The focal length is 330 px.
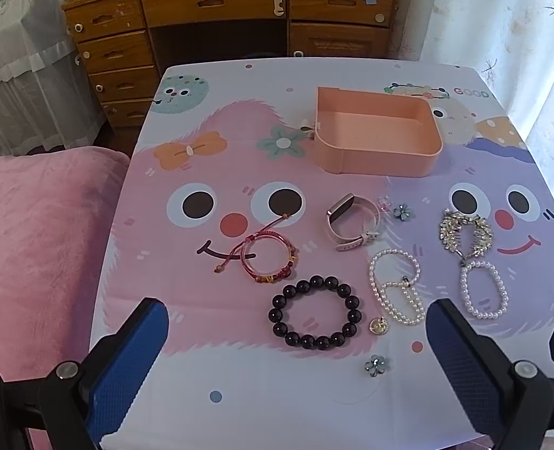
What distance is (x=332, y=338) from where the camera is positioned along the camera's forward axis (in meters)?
0.321

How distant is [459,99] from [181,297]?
1.898 ft

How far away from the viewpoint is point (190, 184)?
445mm

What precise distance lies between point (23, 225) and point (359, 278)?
68.8 cm

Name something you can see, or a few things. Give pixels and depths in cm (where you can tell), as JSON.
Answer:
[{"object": "watch", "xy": [353, 222], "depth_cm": 40.2}, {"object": "wooden desk", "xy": [232, 4], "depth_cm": 88.4}, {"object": "empty pink box", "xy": [377, 133], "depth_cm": 47.7}, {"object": "dark bead bracelet", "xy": [316, 313]}, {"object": "double pearl bracelet", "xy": [396, 289]}, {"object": "single pearl bracelet", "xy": [484, 289]}]

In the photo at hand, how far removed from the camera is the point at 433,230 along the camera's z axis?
1.276ft

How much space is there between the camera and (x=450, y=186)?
422 mm

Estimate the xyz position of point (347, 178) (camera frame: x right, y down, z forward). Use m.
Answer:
(0.095, -0.062, 0.437)

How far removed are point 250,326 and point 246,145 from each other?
0.263 meters

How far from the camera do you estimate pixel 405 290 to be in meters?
0.349

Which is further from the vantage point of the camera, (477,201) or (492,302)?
(477,201)

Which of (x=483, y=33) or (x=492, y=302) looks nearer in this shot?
(x=492, y=302)

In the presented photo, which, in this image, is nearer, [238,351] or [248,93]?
[238,351]

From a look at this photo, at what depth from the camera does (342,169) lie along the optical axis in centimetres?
43.4

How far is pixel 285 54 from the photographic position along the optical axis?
1125 millimetres

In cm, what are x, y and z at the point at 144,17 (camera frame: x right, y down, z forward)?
(-47.7, -70.8, 91.9)

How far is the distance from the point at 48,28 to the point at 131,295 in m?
1.246

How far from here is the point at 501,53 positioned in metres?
0.471
